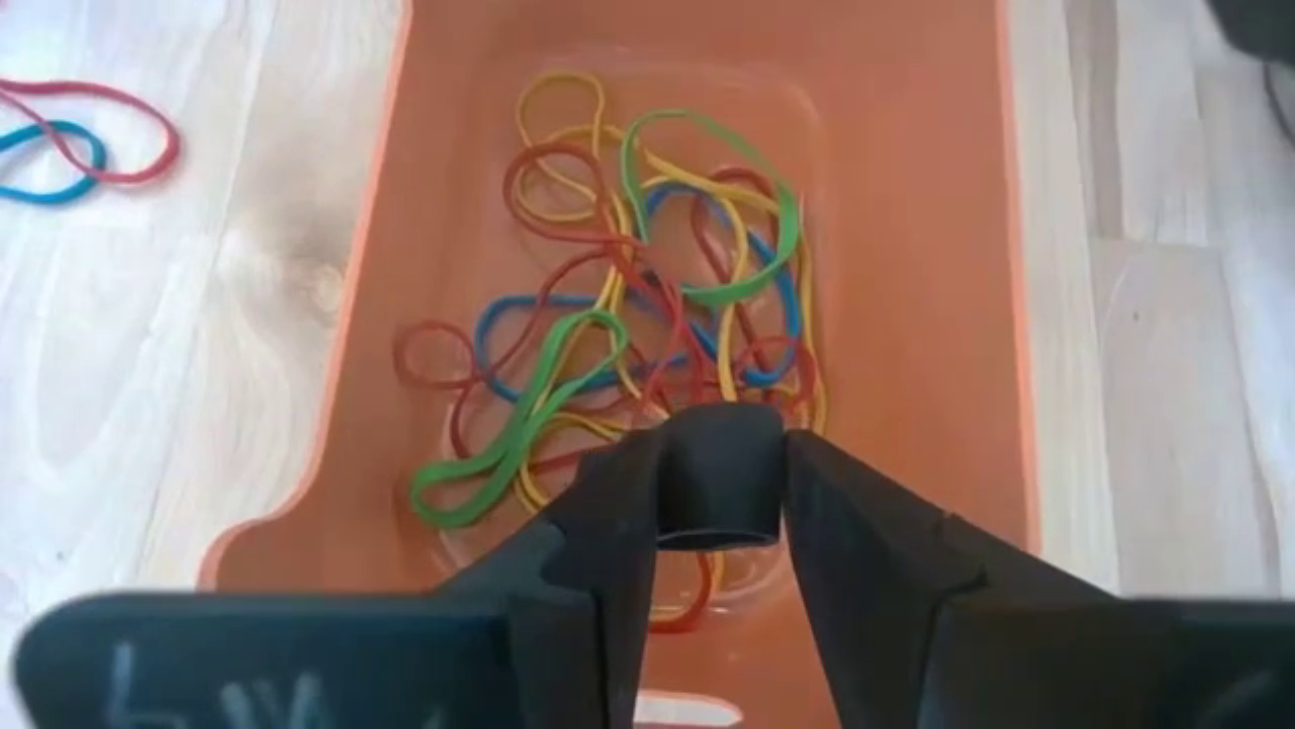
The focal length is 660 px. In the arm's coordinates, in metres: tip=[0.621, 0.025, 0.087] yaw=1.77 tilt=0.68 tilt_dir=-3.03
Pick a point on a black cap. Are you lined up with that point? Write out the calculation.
Black cap: at (721, 456)
Going straight down, the gripper lands at: (711, 476)
Gap right in the image ~ -0.001 m
Gap up in the image ~ 0.002 m
Image right, in the arm's axes = (cos(yaw), sin(yaw)) = (cos(1.77), sin(1.77)) = (-0.198, 0.980)
Image up, in the arm's axes = (-sin(yaw), cos(yaw)) = (-0.980, -0.198)
Move = gap right * image right + gap up * image up = -0.001 * (-0.198, 0.980) + 0.002 * (-0.980, -0.198) = (-0.002, -0.001) m
New position = tip + move = (0.621, 0.025) + (-0.002, -0.001) = (0.619, 0.024) m
Distance to move = sqrt((-0.002)**2 + (-0.001)**2) = 0.002 m
Lined up (within 0.02 m)? 0.002 < 0.02, so yes
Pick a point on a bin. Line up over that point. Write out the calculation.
Bin: at (365, 304)
Going straight down, the gripper lands at: (711, 476)
Gap right in the image ~ -0.074 m
Gap up in the image ~ 0.046 m
Image right, in the arm's axes = (cos(yaw), sin(yaw)) = (cos(1.77), sin(1.77)) = (-0.198, 0.980)
Image up, in the arm's axes = (-sin(yaw), cos(yaw)) = (-0.980, -0.198)
Move = gap right * image right + gap up * image up = -0.074 * (-0.198, 0.980) + 0.046 * (-0.980, -0.198) = (-0.030, -0.082) m
New position = tip + move = (0.621, 0.025) + (-0.030, -0.082) = (0.591, -0.057) m
Distance to move = sqrt((-0.030)**2 + (-0.082)**2) = 0.087 m
Lined up before the move (within 0.02 m)? 0.087 >= 0.02, so no
